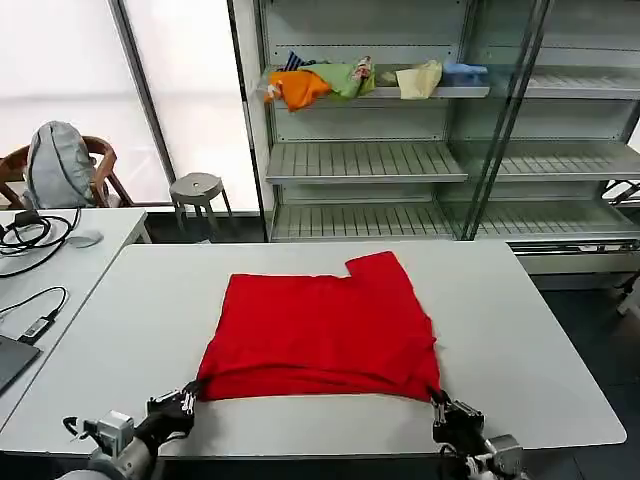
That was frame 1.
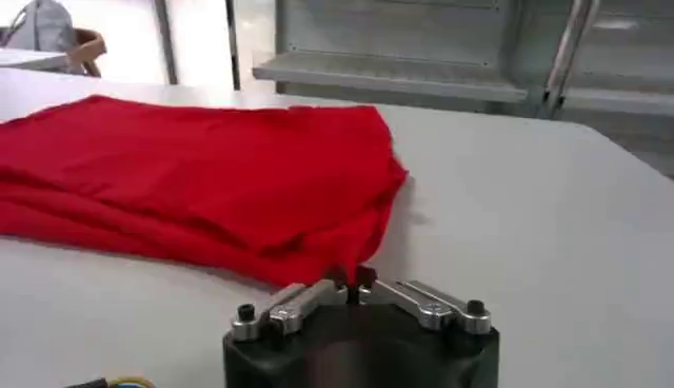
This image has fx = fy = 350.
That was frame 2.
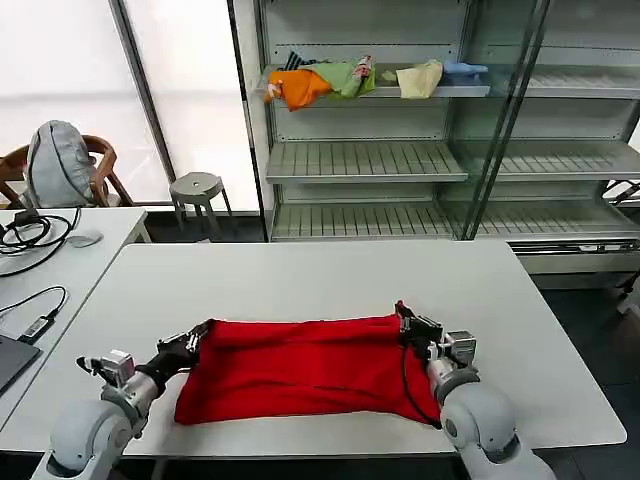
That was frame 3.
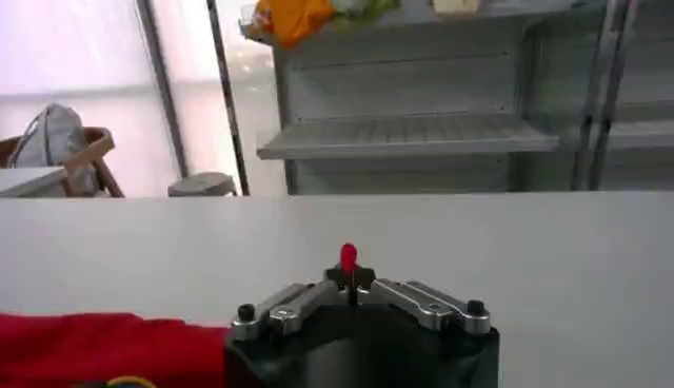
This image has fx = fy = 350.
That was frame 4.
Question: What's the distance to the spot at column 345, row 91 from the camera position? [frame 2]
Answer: 149.8 centimetres

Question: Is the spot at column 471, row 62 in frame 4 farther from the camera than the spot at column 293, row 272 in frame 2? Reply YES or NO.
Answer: YES

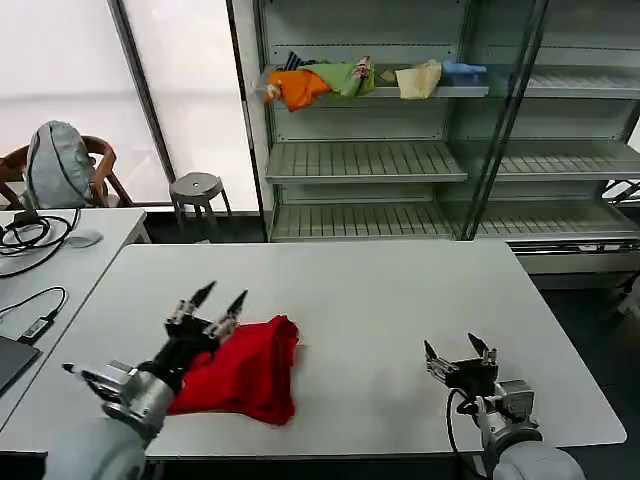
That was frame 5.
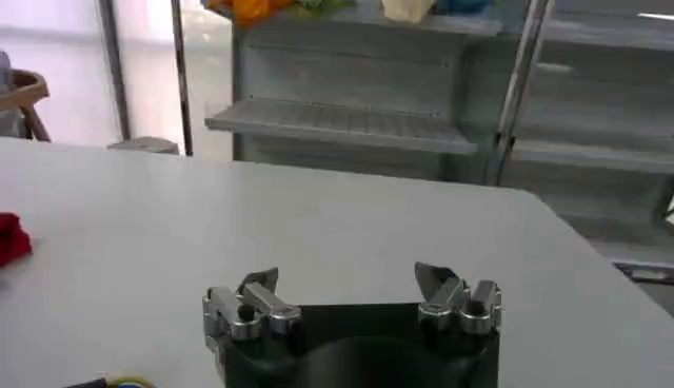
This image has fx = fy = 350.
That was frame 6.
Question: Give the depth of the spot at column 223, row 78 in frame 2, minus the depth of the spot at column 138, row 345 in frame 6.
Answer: 156.7 centimetres

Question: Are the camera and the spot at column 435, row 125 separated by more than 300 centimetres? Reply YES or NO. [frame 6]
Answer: NO

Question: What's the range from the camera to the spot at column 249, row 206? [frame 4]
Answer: 54.9 centimetres

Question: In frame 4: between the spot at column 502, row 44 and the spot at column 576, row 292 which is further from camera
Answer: the spot at column 502, row 44

